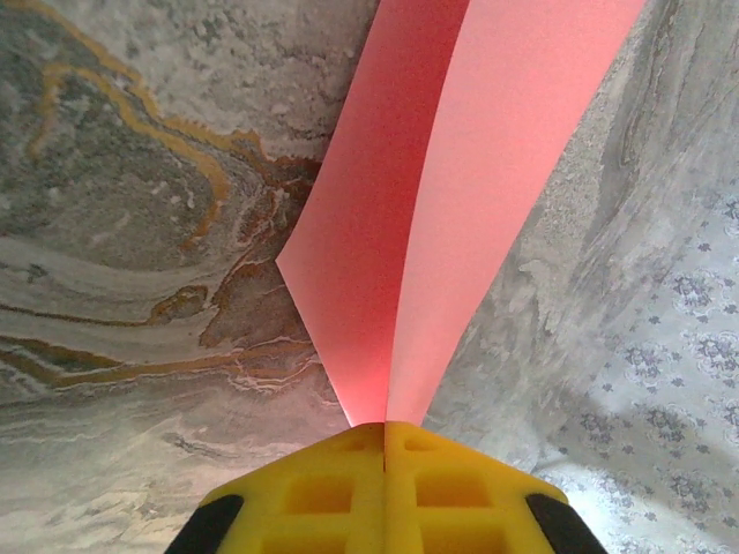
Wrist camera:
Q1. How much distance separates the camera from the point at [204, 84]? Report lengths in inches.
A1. Roughly 2.4 inches.

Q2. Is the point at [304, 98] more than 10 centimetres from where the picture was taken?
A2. no

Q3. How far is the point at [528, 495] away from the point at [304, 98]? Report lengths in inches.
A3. About 2.7 inches apart.

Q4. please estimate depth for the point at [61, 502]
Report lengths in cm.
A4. It's roughly 8.1 centimetres from the lens.

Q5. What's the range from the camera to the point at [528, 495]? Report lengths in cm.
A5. The point at [528, 495] sits about 6.1 centimetres away.

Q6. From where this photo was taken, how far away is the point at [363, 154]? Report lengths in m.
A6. Looks like 0.082 metres.

